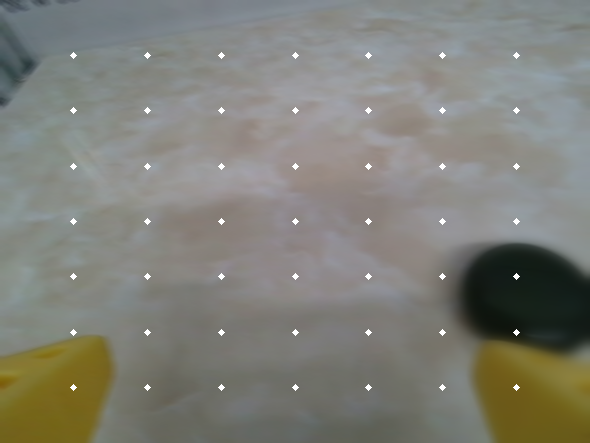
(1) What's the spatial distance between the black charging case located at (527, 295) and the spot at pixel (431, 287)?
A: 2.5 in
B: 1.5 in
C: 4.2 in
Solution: B
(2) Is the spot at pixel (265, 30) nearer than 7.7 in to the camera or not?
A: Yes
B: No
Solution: B
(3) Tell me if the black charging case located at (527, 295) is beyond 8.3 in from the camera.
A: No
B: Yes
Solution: A
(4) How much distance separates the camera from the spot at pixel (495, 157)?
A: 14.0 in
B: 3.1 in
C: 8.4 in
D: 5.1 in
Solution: C
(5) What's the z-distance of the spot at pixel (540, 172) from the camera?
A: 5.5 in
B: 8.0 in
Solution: B
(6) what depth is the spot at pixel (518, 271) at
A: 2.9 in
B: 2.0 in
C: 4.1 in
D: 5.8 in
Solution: D
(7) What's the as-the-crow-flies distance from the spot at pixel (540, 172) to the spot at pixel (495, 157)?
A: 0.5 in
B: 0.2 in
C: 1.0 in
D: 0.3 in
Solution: C
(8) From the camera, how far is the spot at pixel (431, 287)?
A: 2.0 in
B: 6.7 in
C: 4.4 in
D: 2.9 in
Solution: B
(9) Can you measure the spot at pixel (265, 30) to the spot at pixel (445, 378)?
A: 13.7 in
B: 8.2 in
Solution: A
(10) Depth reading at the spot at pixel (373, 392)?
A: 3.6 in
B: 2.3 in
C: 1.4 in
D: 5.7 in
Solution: D
